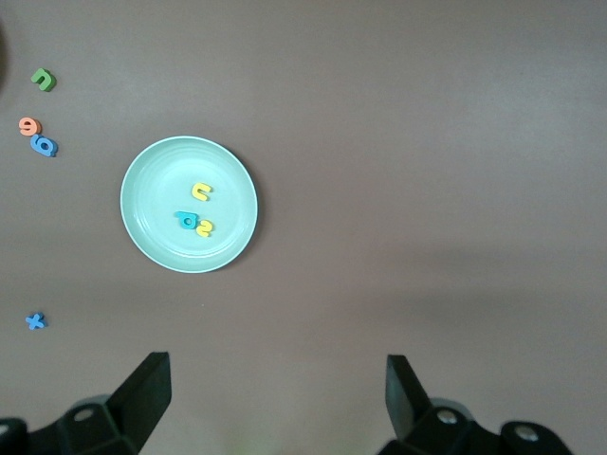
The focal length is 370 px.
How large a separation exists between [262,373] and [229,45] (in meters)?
0.50

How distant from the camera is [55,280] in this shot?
22.71 inches

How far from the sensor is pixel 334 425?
2.028 ft

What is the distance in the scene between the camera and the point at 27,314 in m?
0.59

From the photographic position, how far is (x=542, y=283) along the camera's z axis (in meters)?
0.56

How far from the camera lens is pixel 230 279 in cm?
57.2

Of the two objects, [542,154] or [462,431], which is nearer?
[462,431]

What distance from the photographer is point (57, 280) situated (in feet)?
1.89

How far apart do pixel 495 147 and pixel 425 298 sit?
24.6 centimetres

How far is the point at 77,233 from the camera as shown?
1.844 ft

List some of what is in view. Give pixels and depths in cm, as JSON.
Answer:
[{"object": "green plate", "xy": [189, 205], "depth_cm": 54.6}]

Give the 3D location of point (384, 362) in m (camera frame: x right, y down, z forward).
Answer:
(0.127, 0.217, 0.593)

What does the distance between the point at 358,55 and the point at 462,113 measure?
168 mm

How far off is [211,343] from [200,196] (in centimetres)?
24.0

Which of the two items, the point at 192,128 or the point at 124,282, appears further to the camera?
the point at 124,282

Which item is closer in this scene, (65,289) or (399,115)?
(399,115)

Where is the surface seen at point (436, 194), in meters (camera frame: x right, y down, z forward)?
(0.193, -0.051, 0.541)

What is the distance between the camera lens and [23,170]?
21.40 inches
